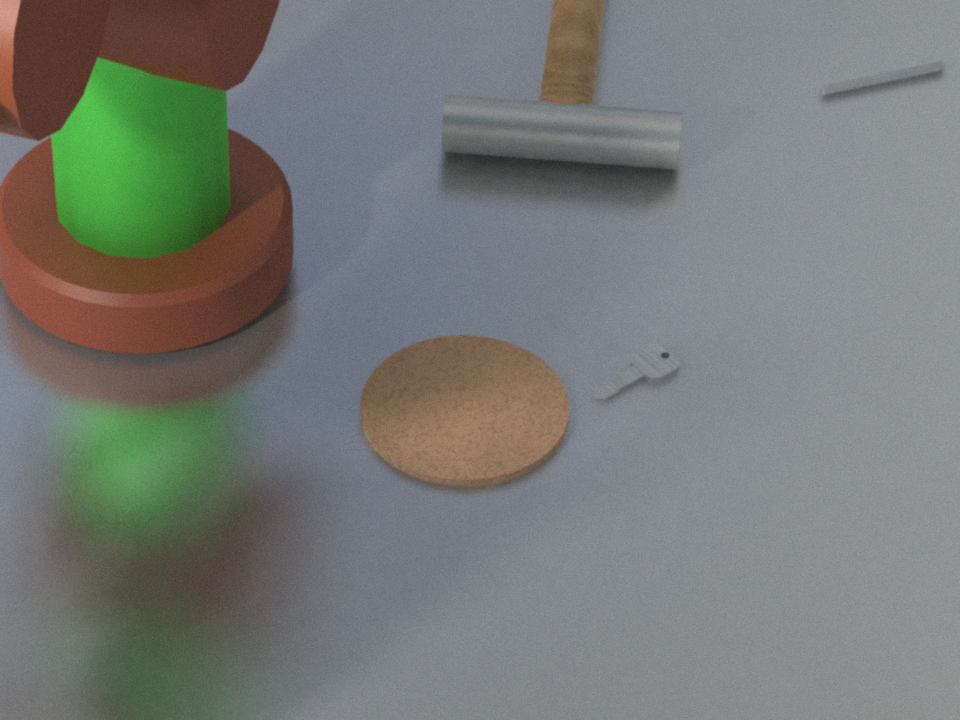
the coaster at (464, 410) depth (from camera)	5.2ft
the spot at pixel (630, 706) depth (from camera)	4.8ft
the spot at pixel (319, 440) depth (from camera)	5.2ft
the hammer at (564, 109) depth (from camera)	5.6ft
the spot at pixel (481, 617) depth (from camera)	5.0ft
